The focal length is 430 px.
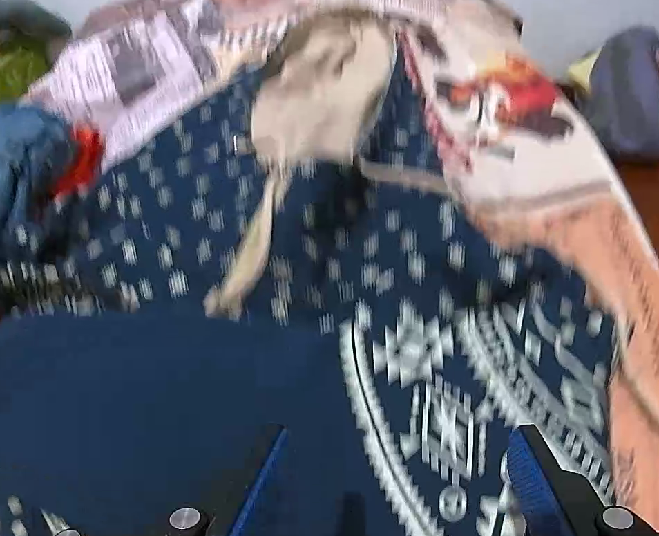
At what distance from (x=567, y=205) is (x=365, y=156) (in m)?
0.165

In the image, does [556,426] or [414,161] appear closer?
[556,426]

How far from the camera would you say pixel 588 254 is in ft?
0.818

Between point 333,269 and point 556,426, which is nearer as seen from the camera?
point 556,426

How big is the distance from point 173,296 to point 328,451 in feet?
0.432

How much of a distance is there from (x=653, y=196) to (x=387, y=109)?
110.9cm

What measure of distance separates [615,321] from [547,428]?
0.261ft

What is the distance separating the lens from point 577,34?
3.657 feet

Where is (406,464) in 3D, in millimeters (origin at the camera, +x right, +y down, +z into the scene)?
(33, 86, 171)

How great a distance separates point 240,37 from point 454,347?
55.1 cm

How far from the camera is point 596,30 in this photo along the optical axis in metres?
1.078

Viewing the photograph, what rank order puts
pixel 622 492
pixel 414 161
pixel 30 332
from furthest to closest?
1. pixel 414 161
2. pixel 30 332
3. pixel 622 492

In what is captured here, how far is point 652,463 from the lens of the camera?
149 millimetres

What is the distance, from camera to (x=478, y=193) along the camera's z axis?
318 millimetres

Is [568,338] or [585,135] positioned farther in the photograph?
[585,135]

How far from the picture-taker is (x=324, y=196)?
0.819ft

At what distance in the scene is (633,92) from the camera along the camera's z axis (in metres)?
0.972

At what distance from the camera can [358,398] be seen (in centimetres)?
20.1

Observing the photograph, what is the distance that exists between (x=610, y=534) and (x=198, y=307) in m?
0.230

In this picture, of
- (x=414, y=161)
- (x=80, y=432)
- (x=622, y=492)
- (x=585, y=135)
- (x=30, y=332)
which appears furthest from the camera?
(x=585, y=135)

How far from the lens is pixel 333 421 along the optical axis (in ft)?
0.649

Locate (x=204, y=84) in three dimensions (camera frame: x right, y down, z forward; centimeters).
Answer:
(-17.7, -25.3, 53.2)

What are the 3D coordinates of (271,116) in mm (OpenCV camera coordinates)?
(-51, -126, 338)
